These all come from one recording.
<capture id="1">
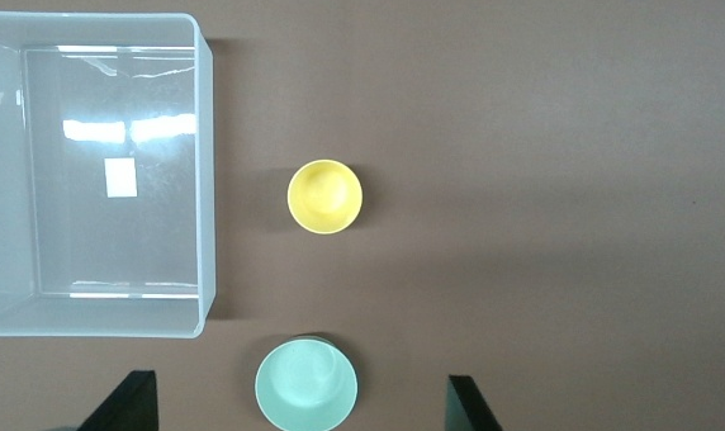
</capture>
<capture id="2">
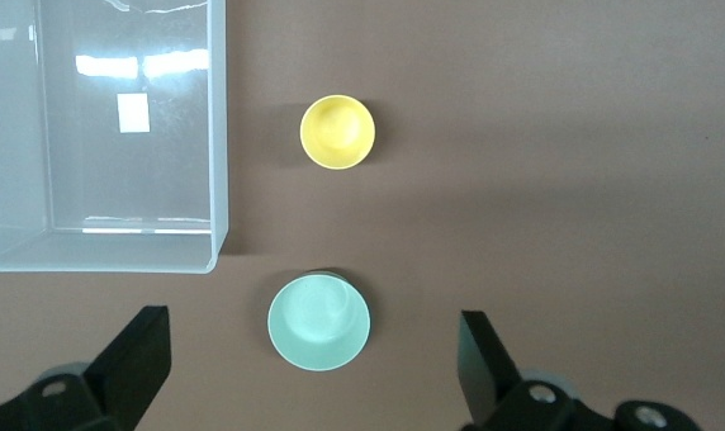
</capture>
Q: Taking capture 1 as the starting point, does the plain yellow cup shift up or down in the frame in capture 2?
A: up
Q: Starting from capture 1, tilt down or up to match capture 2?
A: down
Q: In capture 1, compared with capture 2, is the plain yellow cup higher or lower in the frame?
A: lower
